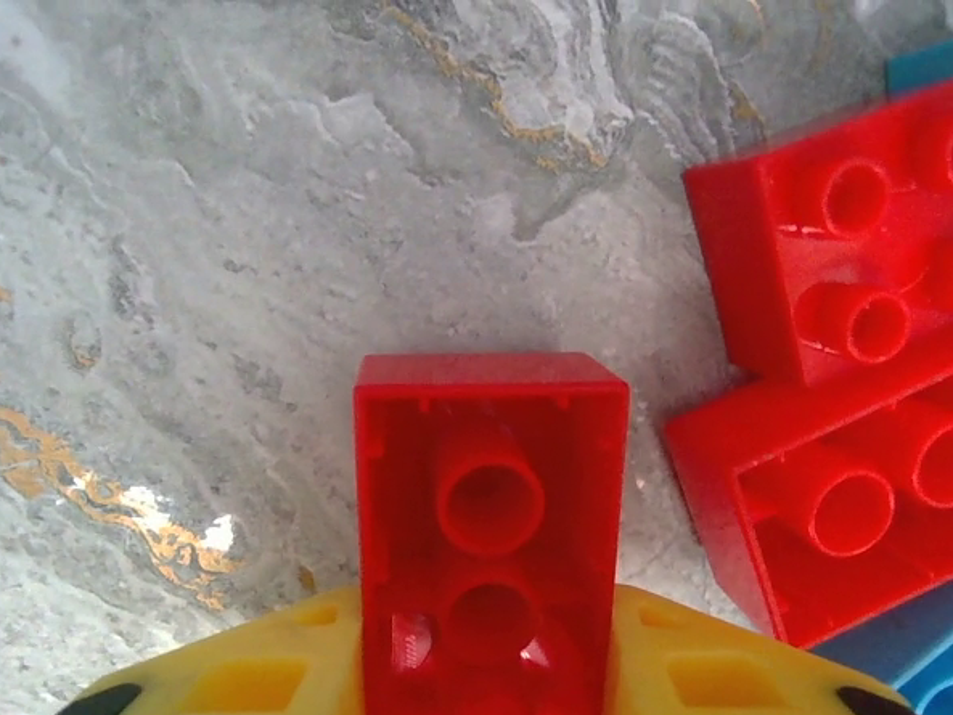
If the image were flipped so that up becomes down, which side of the small red lego located at column 490, row 453 would the light blue lego located at column 947, row 60 be on, right or left?
=> right
To increase the gap between the small red lego located at column 490, row 453 and the light blue lego located at column 947, row 60 by moving only the small red lego located at column 490, row 453, do I sweep it right or left in the image?
=> left
